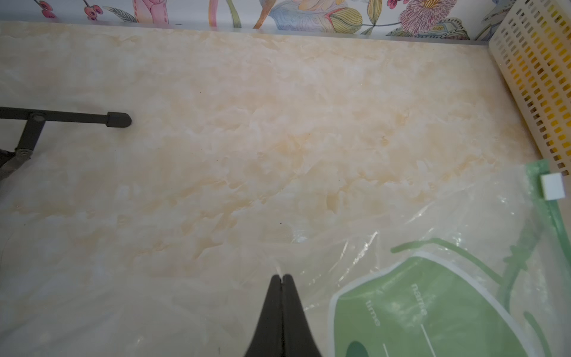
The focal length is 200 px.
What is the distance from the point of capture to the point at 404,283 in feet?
0.62

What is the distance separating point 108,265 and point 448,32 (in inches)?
22.65

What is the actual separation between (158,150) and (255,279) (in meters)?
0.16

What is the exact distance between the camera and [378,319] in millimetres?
177

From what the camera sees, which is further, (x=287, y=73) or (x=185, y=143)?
(x=287, y=73)

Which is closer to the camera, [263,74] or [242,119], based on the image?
[242,119]

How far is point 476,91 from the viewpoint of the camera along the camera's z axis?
0.28 m

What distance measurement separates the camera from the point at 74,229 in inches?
7.10

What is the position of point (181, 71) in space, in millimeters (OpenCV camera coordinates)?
(-128, -121, 253)

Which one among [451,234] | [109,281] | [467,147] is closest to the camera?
[109,281]

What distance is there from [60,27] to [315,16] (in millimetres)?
357

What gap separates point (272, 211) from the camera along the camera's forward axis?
201 mm

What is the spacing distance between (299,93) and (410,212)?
18.2 centimetres

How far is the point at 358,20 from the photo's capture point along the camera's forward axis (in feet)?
1.09

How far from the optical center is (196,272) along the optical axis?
17.7cm

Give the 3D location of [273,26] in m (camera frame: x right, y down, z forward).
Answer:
(-0.015, -0.228, 0.331)

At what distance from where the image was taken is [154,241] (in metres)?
0.18
